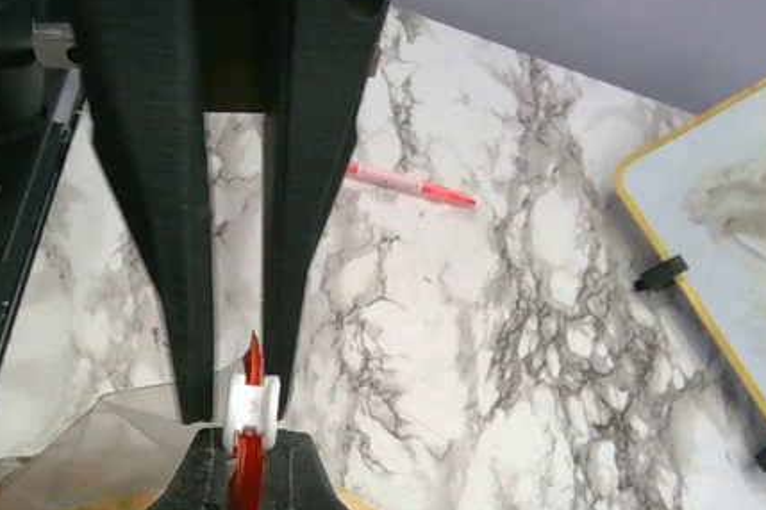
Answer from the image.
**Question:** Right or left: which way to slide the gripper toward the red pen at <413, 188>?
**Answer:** With the gripper as reference, the red pen at <413, 188> sits to the right.

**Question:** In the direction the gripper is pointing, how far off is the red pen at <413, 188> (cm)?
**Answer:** The axial distance from the jaws to the red pen at <413, 188> is 35.5 cm.

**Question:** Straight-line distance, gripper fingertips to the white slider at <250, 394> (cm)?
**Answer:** The distance from the fingertips to the white slider at <250, 394> is 1.2 cm.

